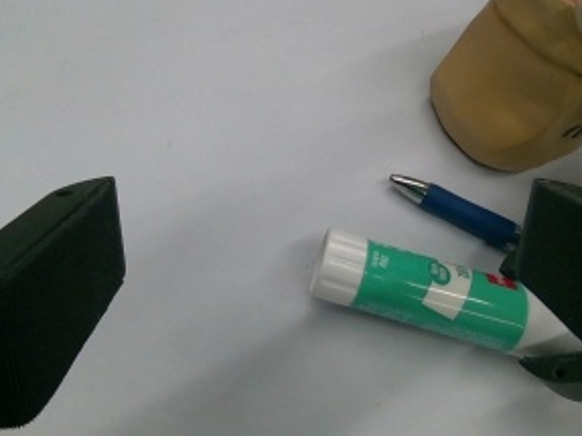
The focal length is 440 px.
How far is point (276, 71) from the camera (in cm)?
22.0
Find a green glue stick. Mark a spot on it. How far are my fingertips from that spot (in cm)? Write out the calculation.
Where the fingertips would meet: at (331, 200), depth ≈ 11.2 cm
Green glue stick: at (439, 297), depth ≈ 14.5 cm
Forward = object depth - fingertip depth = 14.5 - 11.2 = 3.3 cm
Right of the fingertips ≈ 3.9 cm
Down from the fingertips ≈ 3.3 cm
Distance = √(forward² + right² + down²) = √(3.3² + 3.9² + 3.3²) = 6.1 cm
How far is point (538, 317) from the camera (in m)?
0.14
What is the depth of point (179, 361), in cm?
14.6
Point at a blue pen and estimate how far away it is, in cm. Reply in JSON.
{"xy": [483, 224], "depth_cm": 18.0}
